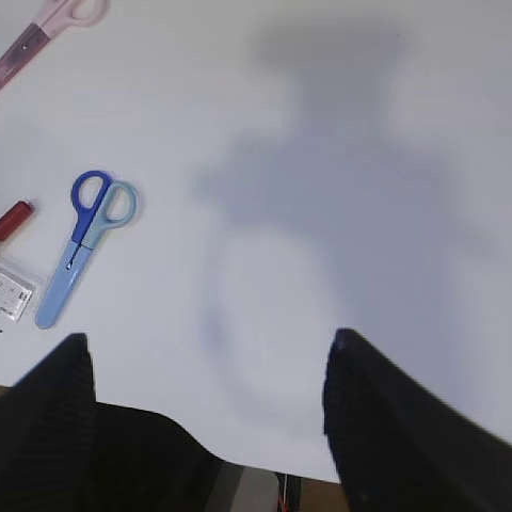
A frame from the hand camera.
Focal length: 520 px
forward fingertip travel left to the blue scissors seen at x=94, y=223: 25.5 centimeters
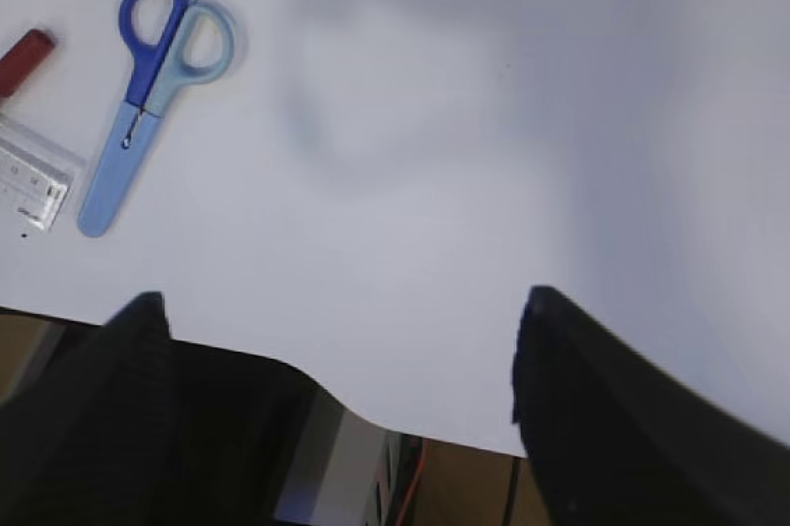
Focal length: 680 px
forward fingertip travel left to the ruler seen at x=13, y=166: 19.5 centimeters
